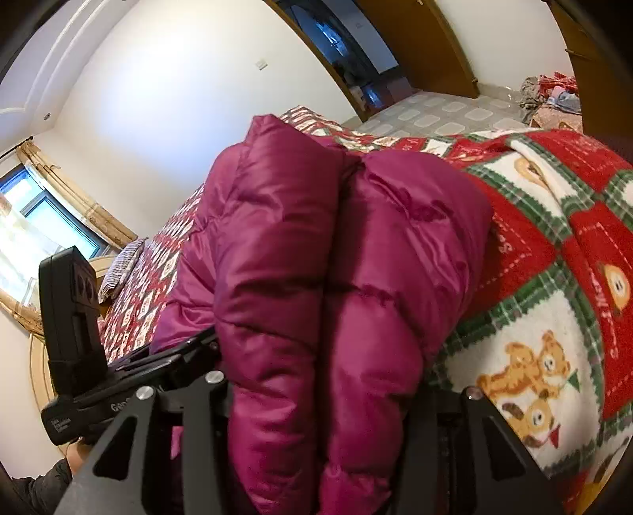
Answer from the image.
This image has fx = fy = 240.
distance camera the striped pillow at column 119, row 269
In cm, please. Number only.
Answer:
137.9
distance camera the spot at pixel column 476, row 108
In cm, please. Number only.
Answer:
111.4
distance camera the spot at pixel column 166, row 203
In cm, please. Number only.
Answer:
219.6
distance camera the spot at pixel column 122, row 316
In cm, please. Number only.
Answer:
74.2
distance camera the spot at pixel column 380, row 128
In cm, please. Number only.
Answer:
171.8
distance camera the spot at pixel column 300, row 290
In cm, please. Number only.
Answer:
6.8
